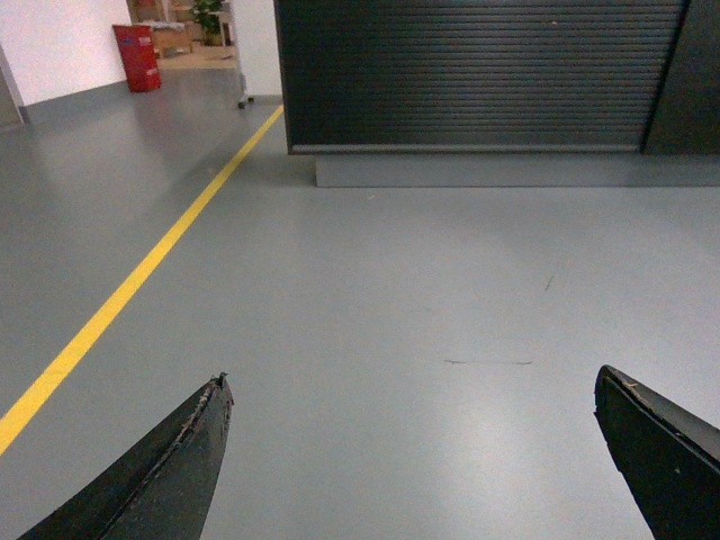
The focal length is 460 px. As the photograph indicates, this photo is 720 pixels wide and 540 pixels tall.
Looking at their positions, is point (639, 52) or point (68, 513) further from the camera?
point (639, 52)

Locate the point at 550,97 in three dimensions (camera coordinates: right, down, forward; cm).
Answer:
(63.0, -64.0, 157.4)

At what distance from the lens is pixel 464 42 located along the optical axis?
1.49 meters

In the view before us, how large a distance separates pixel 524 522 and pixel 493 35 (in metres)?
1.44

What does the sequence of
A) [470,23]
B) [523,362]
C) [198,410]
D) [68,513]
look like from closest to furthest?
[68,513], [198,410], [523,362], [470,23]

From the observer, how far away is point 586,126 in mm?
1623

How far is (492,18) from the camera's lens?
1454 millimetres

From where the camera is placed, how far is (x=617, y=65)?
1528 mm

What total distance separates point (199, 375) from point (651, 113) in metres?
1.72

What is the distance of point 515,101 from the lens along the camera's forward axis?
1581mm

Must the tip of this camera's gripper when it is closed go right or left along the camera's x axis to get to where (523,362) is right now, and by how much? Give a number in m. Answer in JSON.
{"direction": "right", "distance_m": 0.308}

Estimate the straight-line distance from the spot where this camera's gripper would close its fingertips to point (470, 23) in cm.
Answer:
163.8

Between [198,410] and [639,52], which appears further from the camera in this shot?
[639,52]

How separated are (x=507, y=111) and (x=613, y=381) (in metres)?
1.69

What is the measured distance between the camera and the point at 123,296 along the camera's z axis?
1171mm

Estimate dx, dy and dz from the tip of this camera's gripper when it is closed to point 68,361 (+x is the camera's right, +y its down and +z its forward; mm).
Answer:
(-655, 153, 859)

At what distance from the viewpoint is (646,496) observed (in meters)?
0.08

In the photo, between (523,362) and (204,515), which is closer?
(204,515)

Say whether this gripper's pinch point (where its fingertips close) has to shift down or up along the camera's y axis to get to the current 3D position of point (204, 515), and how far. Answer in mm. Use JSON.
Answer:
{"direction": "down", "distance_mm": 24}

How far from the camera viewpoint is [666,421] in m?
0.08

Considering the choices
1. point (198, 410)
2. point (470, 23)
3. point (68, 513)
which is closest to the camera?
point (68, 513)

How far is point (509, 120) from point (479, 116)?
0.11 meters

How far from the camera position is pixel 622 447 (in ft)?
0.29

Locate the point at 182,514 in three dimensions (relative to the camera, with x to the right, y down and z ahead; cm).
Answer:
(-3.3, 4.2, 7.9)

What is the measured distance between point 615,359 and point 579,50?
3.642ft

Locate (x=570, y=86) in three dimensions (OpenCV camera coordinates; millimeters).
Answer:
(694, -673, 1556)
